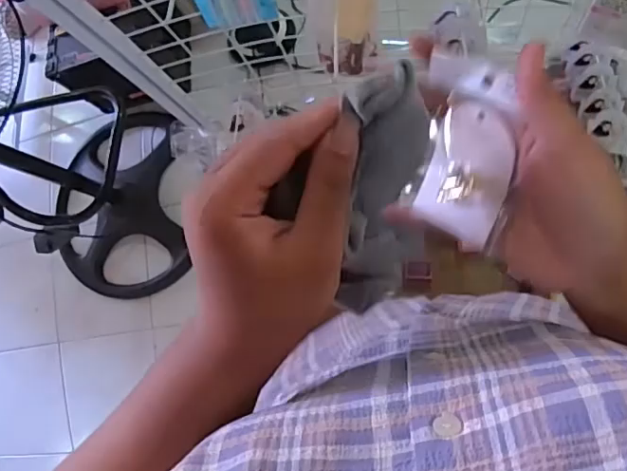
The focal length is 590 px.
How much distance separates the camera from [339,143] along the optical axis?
259 mm

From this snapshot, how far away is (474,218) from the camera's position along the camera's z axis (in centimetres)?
31.9

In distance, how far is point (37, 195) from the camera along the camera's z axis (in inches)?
56.65

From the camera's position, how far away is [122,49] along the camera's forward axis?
665mm

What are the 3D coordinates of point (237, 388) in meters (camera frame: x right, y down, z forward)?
(-0.038, 0.073, 0.276)

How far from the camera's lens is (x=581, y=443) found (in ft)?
0.601

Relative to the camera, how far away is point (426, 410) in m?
0.229

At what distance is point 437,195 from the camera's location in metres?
0.332

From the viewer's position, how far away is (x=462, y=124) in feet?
1.034

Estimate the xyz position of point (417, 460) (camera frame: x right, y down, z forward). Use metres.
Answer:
(0.039, 0.085, 0.206)

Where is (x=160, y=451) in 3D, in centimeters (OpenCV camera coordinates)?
(-8.1, 10.8, 28.0)

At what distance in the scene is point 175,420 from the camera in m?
0.278
